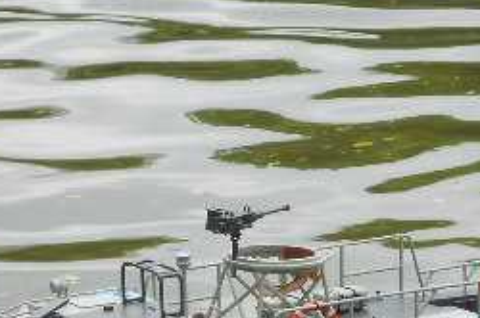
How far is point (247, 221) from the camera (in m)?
2.93
